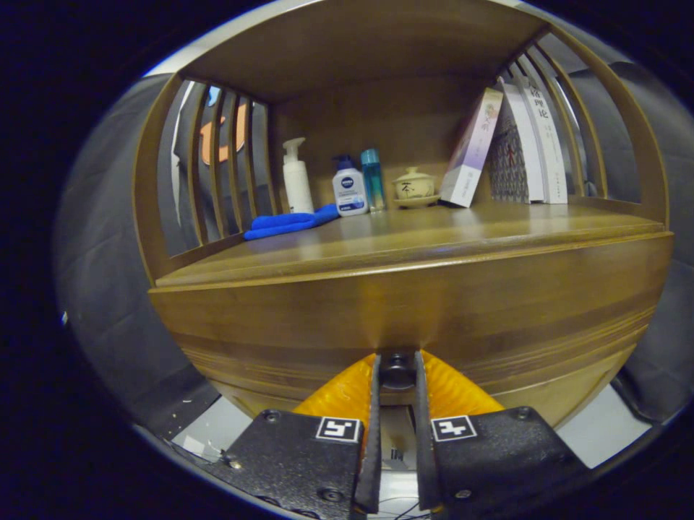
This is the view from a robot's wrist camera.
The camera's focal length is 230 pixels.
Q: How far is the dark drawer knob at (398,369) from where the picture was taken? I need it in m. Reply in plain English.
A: In this image, the depth of the dark drawer knob at (398,369) is roughly 0.113 m.
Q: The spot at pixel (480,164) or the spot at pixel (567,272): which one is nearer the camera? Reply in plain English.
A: In the depth comparison of the spot at pixel (480,164) and the spot at pixel (567,272), the closer one is the spot at pixel (567,272).
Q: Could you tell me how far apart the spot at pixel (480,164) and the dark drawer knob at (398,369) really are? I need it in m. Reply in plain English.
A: Measured in 3D, the distance from the spot at pixel (480,164) to the dark drawer knob at (398,369) is 0.301 m.
